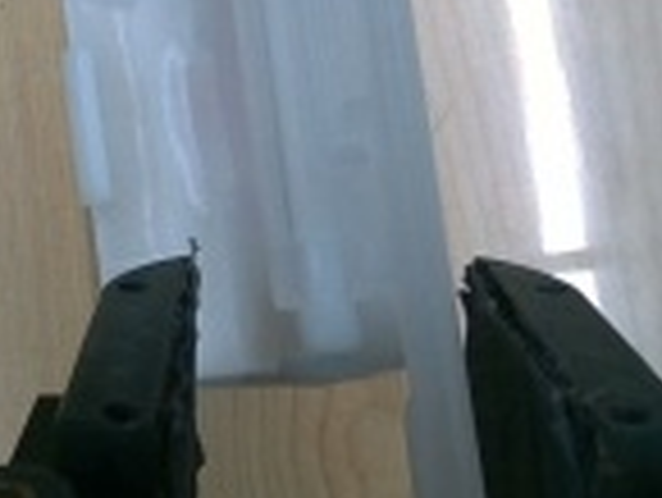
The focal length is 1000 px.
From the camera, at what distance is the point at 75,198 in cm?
17.7

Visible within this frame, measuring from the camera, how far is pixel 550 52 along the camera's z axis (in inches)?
6.99

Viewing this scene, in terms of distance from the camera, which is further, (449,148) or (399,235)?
(449,148)

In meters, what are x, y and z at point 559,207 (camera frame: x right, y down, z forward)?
(0.039, -0.007, 0.176)

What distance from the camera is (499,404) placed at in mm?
92

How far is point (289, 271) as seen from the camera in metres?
0.081

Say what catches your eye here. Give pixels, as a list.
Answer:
- latch (244,75)

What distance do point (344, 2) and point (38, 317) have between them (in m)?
0.114

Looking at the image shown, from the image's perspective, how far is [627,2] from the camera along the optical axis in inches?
7.01

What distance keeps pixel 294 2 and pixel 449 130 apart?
9.9 centimetres

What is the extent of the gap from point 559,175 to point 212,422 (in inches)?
2.93

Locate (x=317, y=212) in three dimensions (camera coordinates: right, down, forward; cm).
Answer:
(-0.1, -0.3, 8.1)

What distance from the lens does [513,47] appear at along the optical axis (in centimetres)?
17.8

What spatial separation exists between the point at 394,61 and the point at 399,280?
0.018m

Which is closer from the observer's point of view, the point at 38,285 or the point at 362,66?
the point at 362,66

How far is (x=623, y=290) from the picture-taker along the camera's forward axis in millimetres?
175

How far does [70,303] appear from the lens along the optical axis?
176 mm
